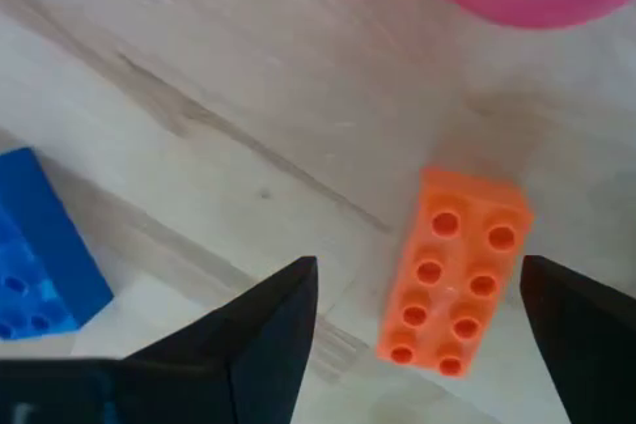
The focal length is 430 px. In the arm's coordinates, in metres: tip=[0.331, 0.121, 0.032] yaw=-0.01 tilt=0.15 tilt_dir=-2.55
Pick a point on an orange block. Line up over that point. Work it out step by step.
Orange block: pixel (456, 288)
Going straight down, the gripper lands at: (421, 243)
Gap right in the picture ≈ 0.011 m
Gap up in the picture ≈ -0.014 m
Picture right, in the arm's axes = (cos(yaw), sin(yaw)) = (cos(-0.01), sin(-0.01)) = (1.000, -0.010)
Picture up, in the arm's axes = (-sin(yaw), cos(yaw)) = (0.010, 1.000)
Move = gap right × picture right + gap up × picture up = 0.011 × (1.000, -0.010) + (-0.014) × (0.010, 1.000) = (0.011, -0.014) m
Target = tip + move = (0.331, 0.121) + (0.011, -0.014) = (0.342, 0.107) m
Length of the move = √(0.011² + (-0.014)²) = 0.018 m
Lined up before the move (within 0.02 m)? 0.018 < 0.02, so yes
